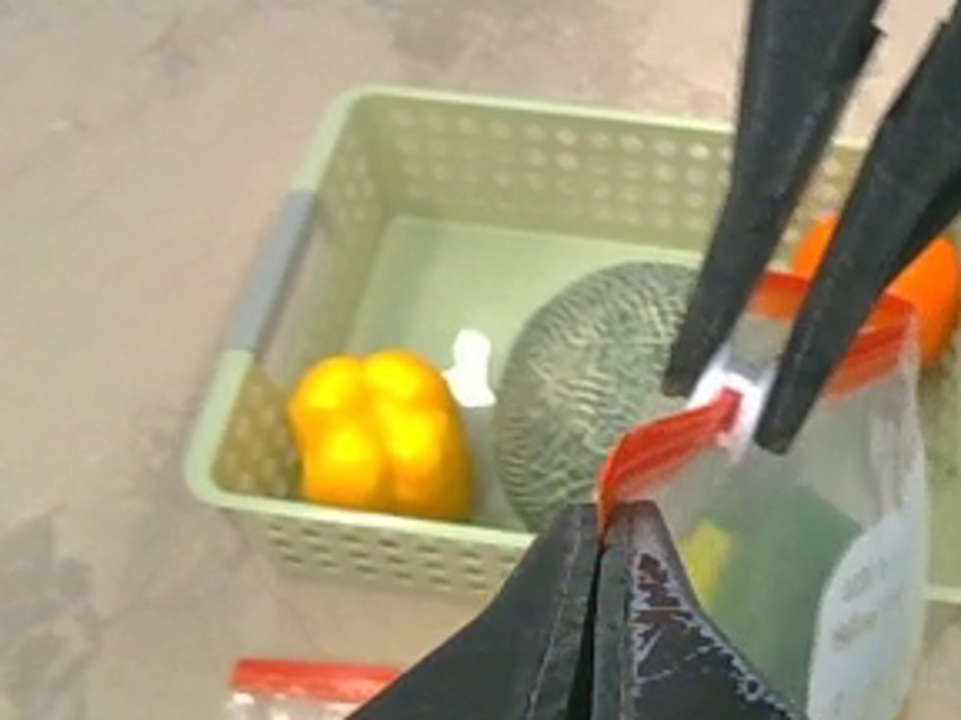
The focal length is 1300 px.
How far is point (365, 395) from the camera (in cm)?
48.0
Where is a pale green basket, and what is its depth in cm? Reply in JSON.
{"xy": [442, 215], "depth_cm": 63.8}
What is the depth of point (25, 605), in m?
0.517
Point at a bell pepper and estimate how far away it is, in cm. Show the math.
Pixel: (375, 418)
Edge pixels: (295, 435), (462, 435)
Size in pixels = 462 - 295 = 167 px
True size ≈ 6.2 cm
Depth = focal length · true size / size in pixels = 1300 · 6.2 / 167 = 48.3 cm
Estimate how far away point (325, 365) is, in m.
0.486
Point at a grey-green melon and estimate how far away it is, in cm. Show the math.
Pixel: (588, 351)
Edge pixels: (528, 522), (620, 264)
Size in pixels = √((620 - 528)² + (522 - 264)²) = 274 px
True size ≈ 10.0 cm
Depth = focal length · true size / size in pixels = 1300 · 10.0 / 274 = 47.4 cm
